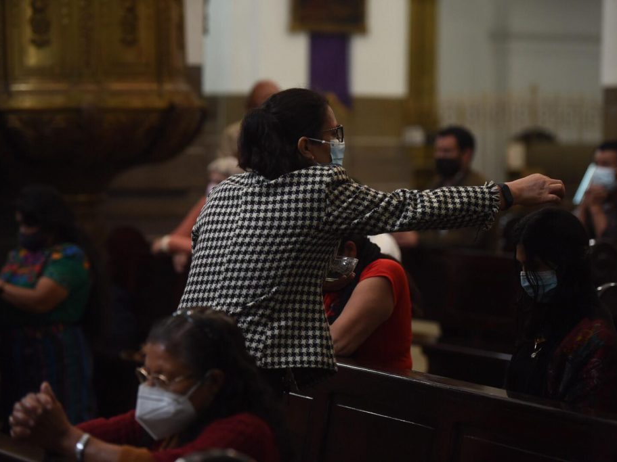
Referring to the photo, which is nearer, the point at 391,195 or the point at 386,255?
the point at 391,195

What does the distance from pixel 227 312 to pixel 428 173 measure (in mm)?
9813

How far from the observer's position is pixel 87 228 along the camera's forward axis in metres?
6.38

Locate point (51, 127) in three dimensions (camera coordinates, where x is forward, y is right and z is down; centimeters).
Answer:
(577, -135, -54)

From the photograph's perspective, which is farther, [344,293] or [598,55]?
[598,55]

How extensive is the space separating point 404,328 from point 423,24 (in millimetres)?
10335

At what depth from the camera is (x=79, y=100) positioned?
5.76m

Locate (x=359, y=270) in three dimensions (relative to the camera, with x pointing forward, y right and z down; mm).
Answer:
(3463, 161, 126)

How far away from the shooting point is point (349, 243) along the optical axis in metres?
3.47

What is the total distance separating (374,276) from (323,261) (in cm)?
66

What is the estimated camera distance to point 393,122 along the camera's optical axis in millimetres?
10436

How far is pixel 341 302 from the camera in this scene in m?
3.48

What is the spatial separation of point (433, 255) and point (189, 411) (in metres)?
4.27

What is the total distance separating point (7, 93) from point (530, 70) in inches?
379

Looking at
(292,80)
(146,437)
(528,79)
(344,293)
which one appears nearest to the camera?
(146,437)

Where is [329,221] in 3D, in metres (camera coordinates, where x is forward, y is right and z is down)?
(2.64, 0.05, -0.02)

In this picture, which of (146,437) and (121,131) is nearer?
(146,437)

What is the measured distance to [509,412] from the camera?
2825 mm

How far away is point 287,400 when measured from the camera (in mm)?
3616

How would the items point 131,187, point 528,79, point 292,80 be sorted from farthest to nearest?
point 528,79 > point 292,80 > point 131,187

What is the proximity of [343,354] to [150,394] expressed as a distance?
1.19 m

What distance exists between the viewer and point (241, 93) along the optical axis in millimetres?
9595

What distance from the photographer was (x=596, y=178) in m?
5.84
